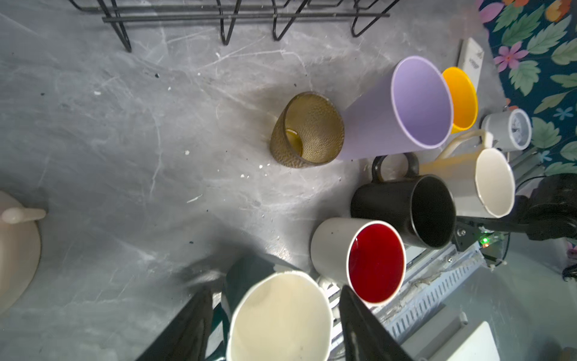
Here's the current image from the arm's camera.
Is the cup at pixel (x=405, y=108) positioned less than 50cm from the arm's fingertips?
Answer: Yes
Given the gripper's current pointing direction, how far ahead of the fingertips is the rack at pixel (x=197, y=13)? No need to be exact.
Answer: Around 26cm
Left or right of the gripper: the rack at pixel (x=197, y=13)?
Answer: Left
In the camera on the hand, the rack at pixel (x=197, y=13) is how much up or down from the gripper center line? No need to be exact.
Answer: Up: 15cm
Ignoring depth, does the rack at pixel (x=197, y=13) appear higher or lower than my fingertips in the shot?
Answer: Higher
